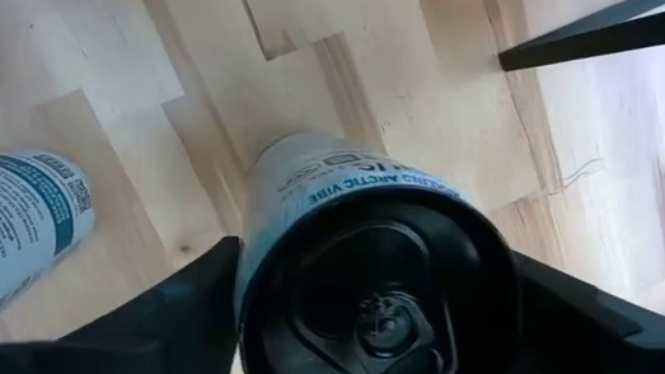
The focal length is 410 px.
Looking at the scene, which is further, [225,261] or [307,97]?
[307,97]

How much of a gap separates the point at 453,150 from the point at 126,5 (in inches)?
7.30

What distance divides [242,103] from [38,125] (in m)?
0.098

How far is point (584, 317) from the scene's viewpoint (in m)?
0.067

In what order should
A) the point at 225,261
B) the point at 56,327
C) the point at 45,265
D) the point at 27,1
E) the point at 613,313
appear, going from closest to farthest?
the point at 613,313, the point at 225,261, the point at 45,265, the point at 27,1, the point at 56,327

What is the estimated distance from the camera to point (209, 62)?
0.677 ft

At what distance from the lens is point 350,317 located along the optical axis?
0.078 metres

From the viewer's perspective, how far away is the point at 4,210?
0.134 m

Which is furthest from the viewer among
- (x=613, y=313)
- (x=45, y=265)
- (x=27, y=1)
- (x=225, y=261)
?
(x=27, y=1)

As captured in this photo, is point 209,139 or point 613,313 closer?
point 613,313

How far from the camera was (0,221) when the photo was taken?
0.130m

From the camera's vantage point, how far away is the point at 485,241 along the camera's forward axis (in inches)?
3.13

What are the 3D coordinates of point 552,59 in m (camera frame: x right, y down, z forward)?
(0.104, -0.061, 0.195)

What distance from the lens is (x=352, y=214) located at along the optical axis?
7.7 cm

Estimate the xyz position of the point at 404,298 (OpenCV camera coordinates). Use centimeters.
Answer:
(1.4, 2.1, 7.8)

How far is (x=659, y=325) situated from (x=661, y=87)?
26.2 cm

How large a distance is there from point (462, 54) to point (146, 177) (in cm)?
18.2

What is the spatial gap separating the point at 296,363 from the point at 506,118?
209 millimetres

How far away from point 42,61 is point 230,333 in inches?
7.05

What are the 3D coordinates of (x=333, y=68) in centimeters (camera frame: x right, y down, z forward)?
(0.1, -6.3, 21.8)

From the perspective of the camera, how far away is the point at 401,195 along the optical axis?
0.075 metres

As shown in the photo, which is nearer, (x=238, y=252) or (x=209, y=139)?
(x=238, y=252)

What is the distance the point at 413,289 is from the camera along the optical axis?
3.09 inches
